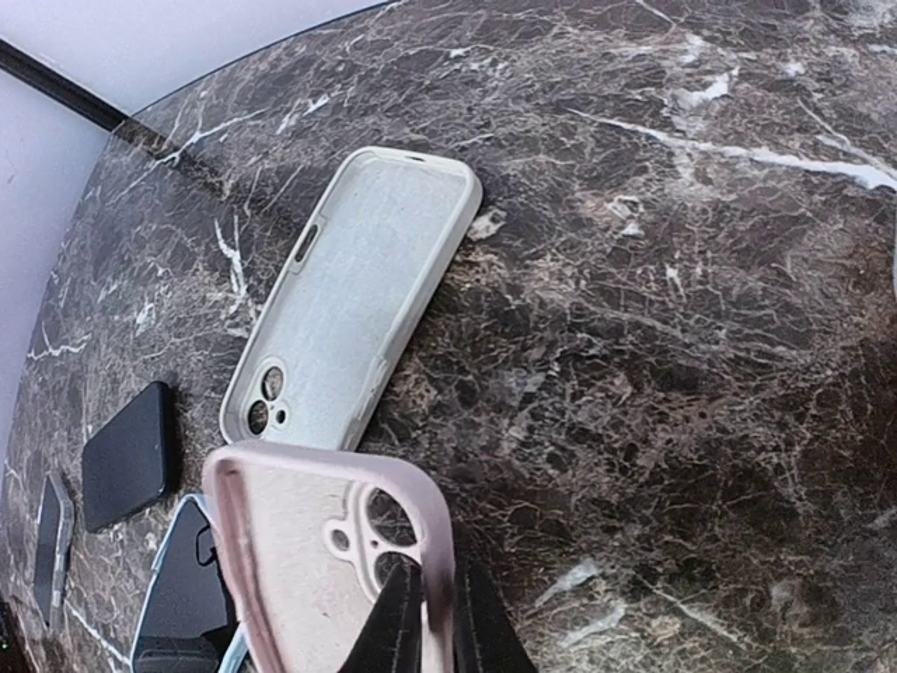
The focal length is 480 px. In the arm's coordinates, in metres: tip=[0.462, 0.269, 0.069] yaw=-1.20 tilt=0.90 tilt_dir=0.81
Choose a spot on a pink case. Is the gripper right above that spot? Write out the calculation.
Pink case: at (323, 561)
Going straight down, the gripper lands at: (519, 555)
Offset right in the image ≈ -0.043 m
Offset up in the image ≈ 0.001 m
Image right, in the arm's axes = (cos(yaw), sin(yaw)) = (cos(-1.20), sin(-1.20)) = (0.362, -0.932)
Image up, in the arm's axes = (-sin(yaw), cos(yaw)) = (0.932, 0.362)
Move = offset right × image right + offset up × image up = -0.043 × (0.362, -0.932) + 0.001 × (0.932, 0.362) = (-0.015, 0.040) m
Goal = tip + move = (0.462, 0.269) + (-0.015, 0.040) = (0.447, 0.309) m
Distance to move = √((-0.015)² + 0.040²) = 0.043 m
Lined up (within 0.02 m)? 0.043 ≥ 0.02, so no
